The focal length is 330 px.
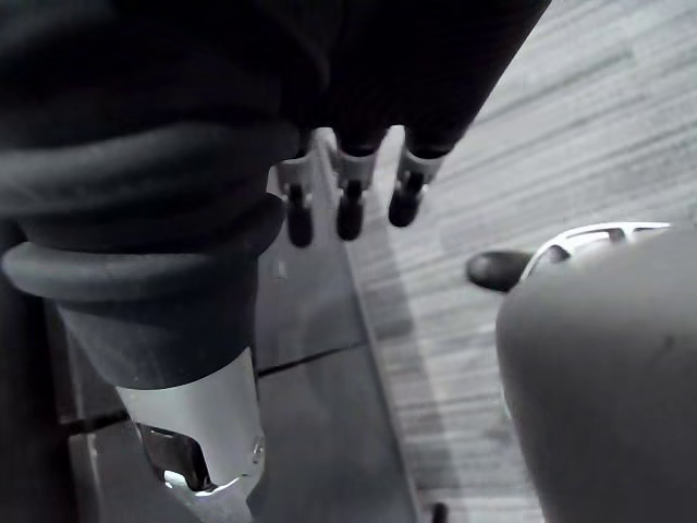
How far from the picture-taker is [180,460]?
69 millimetres

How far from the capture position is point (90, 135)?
0.129 feet

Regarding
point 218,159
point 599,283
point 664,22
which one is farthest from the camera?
point 664,22

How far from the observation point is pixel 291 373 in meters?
0.273

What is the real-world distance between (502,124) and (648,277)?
1.911 ft

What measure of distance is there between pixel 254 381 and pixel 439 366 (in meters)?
0.591

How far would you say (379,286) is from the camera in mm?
679

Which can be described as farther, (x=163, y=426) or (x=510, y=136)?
(x=510, y=136)

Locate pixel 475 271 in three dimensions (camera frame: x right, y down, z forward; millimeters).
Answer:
(242, -3, 589)

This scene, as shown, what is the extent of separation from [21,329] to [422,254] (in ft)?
1.947

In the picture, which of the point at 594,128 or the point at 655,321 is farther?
the point at 594,128

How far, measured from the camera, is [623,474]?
0.100m

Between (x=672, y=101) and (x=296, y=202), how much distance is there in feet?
2.163

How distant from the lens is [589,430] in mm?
110

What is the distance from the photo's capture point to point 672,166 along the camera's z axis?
480 millimetres

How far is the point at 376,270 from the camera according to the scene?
685mm

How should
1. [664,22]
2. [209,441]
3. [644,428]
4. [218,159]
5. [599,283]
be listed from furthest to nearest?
[664,22]
[599,283]
[644,428]
[209,441]
[218,159]

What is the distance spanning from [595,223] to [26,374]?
0.670 m

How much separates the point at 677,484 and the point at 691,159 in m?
0.610

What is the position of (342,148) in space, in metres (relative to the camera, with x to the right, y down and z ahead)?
(0.001, -0.050, 0.130)

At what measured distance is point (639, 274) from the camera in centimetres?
11.3

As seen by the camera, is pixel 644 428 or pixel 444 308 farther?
pixel 444 308

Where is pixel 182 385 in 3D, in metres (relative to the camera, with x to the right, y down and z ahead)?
(-0.031, 0.022, 0.064)
